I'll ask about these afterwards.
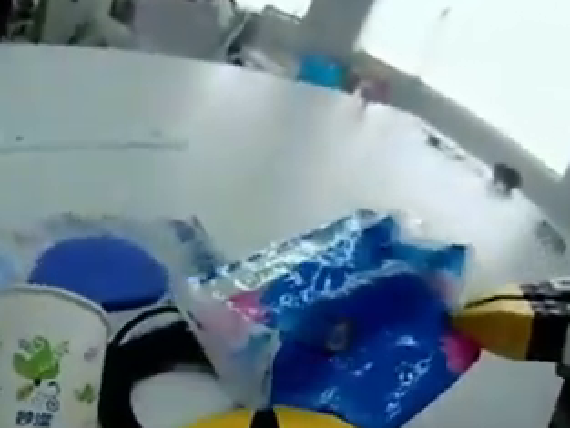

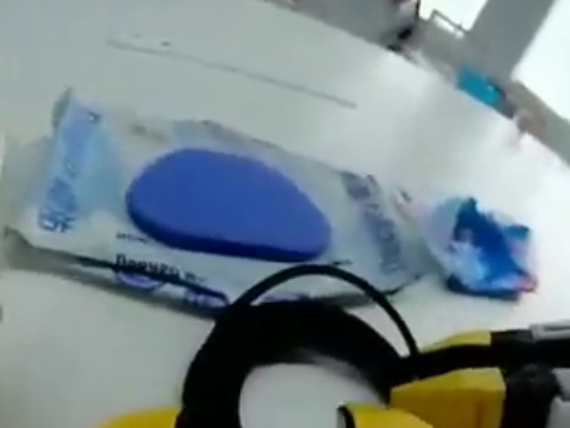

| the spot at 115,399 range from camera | 113 mm. |
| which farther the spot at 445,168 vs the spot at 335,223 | The spot at 445,168. |
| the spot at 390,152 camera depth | 388 mm. |
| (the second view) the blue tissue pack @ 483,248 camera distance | 297 mm. |
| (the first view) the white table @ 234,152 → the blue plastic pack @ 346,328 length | 457 mm. |
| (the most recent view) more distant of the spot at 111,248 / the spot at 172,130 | The spot at 172,130. |
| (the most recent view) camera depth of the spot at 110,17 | 398 mm. |
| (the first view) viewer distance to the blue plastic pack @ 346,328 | 154 mm. |
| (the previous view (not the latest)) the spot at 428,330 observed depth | 176 mm. |
